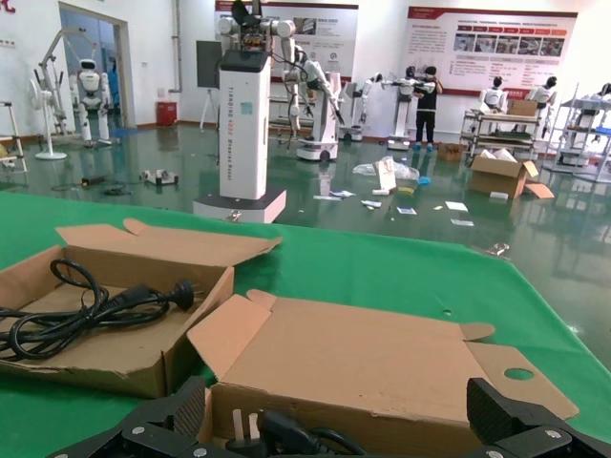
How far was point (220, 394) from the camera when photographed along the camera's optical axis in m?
0.289

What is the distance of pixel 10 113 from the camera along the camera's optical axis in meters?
4.531

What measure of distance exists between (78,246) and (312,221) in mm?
2656

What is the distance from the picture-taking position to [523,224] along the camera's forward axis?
3.408 m

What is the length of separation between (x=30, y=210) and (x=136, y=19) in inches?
256.27

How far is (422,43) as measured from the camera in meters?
6.206

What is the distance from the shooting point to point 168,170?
458.3 cm

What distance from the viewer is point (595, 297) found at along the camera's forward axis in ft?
7.153

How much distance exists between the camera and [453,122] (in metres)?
6.432

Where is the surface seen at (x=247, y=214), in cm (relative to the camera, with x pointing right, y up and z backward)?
(-38.8, 11.0, -243.2)

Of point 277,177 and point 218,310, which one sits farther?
point 277,177

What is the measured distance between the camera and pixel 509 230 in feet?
10.633

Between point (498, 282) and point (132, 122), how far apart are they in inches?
270.38

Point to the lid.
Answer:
(382, 367)

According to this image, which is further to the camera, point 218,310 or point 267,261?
point 267,261

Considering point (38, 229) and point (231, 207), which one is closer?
point (38, 229)

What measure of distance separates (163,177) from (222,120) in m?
1.801

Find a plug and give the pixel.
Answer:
[246,446]

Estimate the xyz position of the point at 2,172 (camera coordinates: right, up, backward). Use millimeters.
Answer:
(-3269, 633, -3959)
